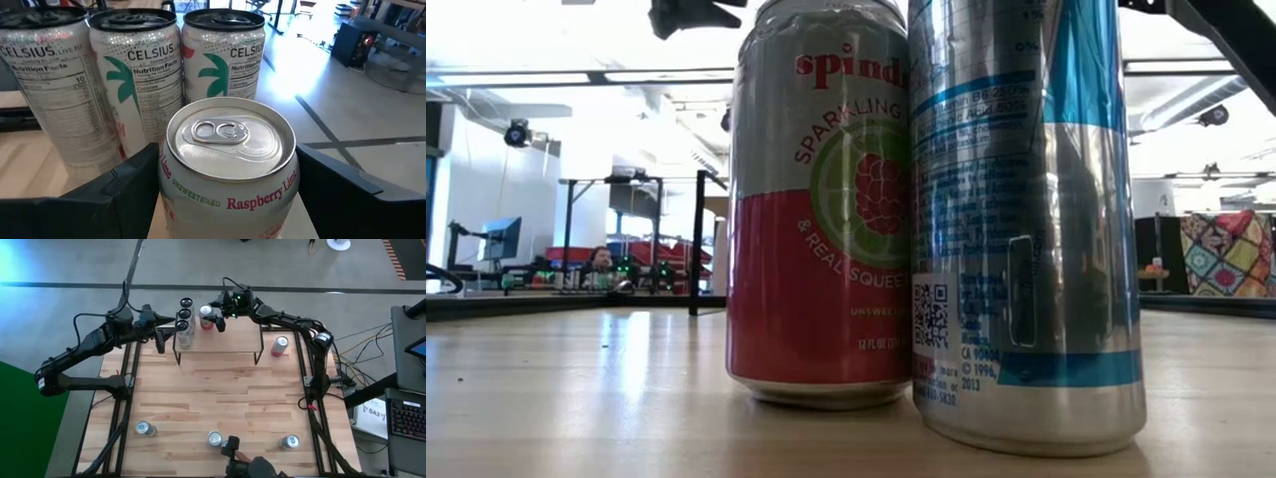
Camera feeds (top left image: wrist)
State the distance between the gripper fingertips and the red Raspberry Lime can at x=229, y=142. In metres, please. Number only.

0.023

